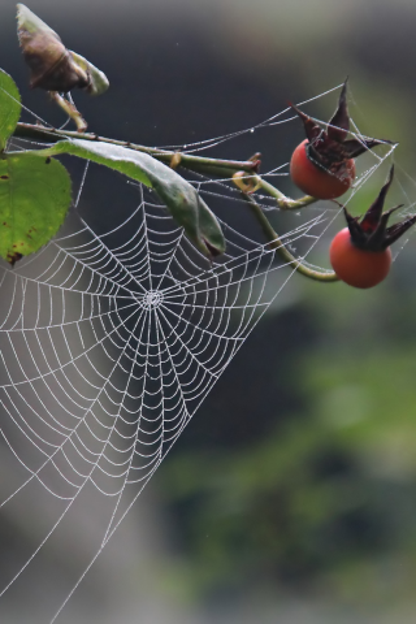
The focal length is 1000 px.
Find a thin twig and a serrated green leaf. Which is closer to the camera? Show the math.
Thin twig: at (284, 250), depth ≈ 22.3 cm
Serrated green leaf: at (156, 181), depth ≈ 17.3 cm
Comparison: 17.3 < 22.3
Closer: serrated green leaf
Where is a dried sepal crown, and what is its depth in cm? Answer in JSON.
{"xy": [334, 137], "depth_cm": 20.7}
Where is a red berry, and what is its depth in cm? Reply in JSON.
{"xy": [358, 261], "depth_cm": 21.1}
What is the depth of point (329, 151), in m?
0.207
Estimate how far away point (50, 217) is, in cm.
20.0
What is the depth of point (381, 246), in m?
0.211
